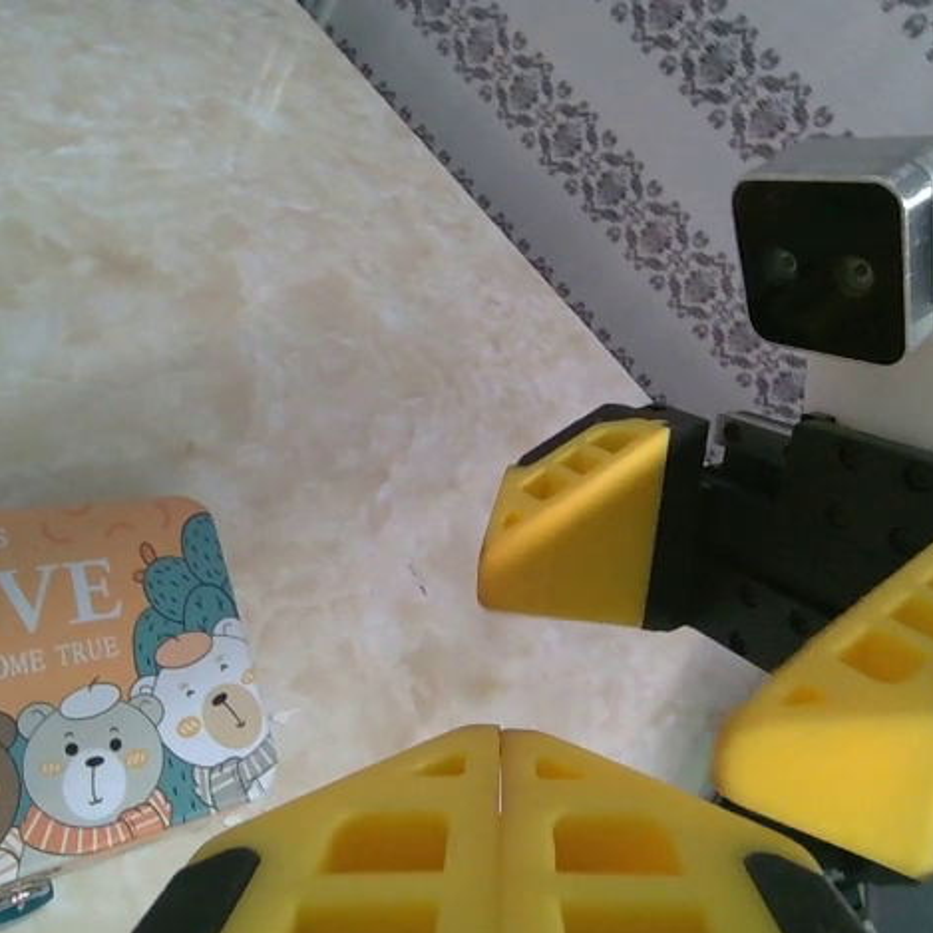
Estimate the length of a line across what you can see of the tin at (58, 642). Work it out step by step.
True size ≈ 12.7 cm
Edge pixels: (49, 509), (75, 859)
Size in the image = sqrt((75 - 49)^2 + (859 - 509)^2) = 351 px
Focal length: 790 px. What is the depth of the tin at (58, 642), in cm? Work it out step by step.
Distance from the camera = focal length * true size / size in the image = 790 * 12.7 / 351 = 28.6 cm
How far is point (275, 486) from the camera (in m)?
0.45
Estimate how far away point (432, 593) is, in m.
0.47
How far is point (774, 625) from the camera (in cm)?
20.5
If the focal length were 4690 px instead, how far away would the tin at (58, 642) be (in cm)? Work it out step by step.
Distance from the camera = focal length * true size / size in the image = 4690 * 12.7 / 351 = 169.7 cm
